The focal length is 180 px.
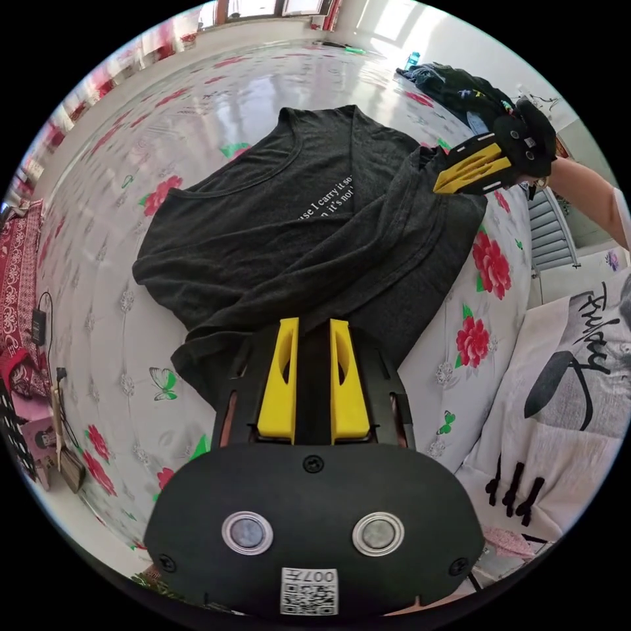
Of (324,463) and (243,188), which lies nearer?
(324,463)

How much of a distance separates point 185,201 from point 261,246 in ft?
0.480

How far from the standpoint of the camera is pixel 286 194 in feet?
0.667

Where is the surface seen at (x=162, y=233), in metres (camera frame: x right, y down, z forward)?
(-0.211, -0.119, 0.181)

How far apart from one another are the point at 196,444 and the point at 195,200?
321 millimetres

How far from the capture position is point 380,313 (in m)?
0.193

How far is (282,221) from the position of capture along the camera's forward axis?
7.90 inches

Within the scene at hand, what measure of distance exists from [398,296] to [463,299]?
0.134 m

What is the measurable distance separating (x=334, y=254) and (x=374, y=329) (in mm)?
92

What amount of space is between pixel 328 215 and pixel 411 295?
13.8 centimetres

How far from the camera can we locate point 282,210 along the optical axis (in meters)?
0.202

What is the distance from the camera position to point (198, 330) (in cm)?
16.5

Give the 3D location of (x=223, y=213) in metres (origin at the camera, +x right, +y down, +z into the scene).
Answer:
(-0.119, -0.136, 0.194)

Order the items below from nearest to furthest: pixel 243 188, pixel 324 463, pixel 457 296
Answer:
pixel 324 463 → pixel 243 188 → pixel 457 296

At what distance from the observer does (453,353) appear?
218 millimetres

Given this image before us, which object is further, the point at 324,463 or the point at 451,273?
the point at 451,273

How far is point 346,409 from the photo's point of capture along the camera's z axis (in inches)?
2.69

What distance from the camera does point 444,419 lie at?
0.207 metres

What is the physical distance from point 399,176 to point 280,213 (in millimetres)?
199

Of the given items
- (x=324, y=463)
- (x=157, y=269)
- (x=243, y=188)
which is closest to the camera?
(x=324, y=463)

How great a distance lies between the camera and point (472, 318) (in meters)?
0.227

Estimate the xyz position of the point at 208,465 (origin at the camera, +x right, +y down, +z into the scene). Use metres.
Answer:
(-0.034, 0.046, 0.041)

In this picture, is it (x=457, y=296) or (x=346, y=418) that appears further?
(x=457, y=296)
